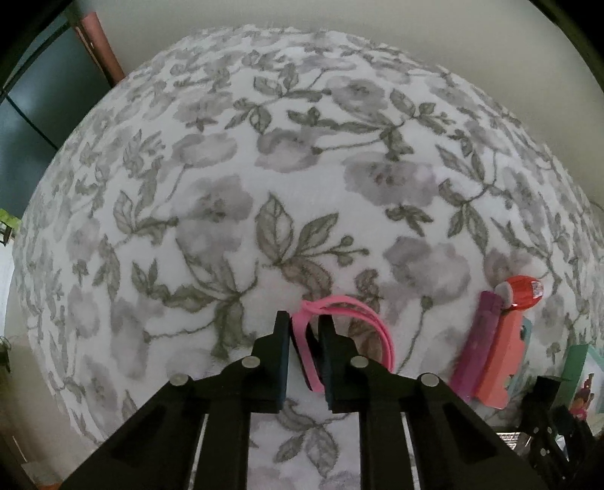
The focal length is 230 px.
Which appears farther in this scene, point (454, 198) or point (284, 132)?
point (284, 132)

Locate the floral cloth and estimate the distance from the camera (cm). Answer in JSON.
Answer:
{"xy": [264, 170], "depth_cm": 16.6}

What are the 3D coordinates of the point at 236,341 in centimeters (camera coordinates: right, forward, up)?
(-4.0, 13.5, -5.2)

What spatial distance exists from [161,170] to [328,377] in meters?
0.213

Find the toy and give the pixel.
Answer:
(491, 354)

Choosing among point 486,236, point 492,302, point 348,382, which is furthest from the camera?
point 486,236

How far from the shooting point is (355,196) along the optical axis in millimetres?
156

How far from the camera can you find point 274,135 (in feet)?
0.586

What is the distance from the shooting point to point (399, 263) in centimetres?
14.3

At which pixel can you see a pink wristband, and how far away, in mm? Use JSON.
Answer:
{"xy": [353, 324], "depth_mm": 135}

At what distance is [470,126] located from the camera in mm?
177

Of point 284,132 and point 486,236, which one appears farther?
point 284,132

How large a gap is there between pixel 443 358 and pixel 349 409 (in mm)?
101

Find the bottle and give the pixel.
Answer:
(523,292)

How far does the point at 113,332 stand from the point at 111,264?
0.059m

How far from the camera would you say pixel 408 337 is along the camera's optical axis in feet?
0.426

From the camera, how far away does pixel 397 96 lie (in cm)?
19.1

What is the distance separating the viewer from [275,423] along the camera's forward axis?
11.9cm

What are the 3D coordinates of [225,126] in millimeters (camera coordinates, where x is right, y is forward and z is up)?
(-71, 187, 126)

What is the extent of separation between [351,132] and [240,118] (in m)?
0.106

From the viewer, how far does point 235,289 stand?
14.4 centimetres
